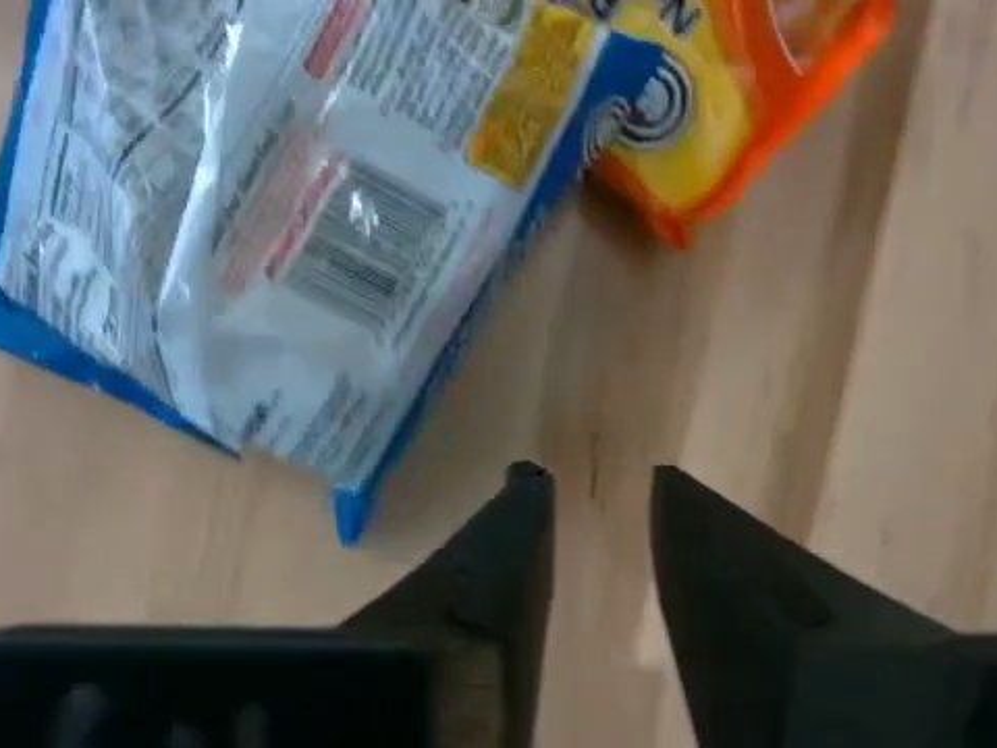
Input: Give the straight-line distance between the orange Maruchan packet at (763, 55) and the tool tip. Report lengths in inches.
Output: 4.6 in
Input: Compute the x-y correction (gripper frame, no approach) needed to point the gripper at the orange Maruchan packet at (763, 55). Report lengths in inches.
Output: 1.6 in to the right / 2.9 in up
